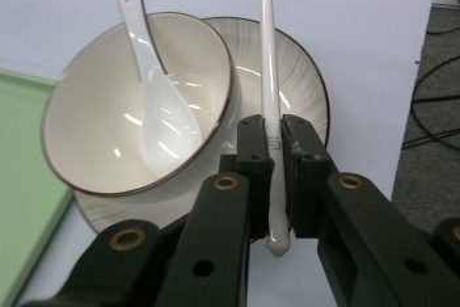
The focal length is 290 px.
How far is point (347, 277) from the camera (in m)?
0.070
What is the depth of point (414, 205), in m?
0.821
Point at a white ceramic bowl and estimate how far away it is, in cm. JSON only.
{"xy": [93, 113], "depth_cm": 18.1}
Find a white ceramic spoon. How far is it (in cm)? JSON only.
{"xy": [172, 141], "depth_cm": 18.2}
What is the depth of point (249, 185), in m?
0.076
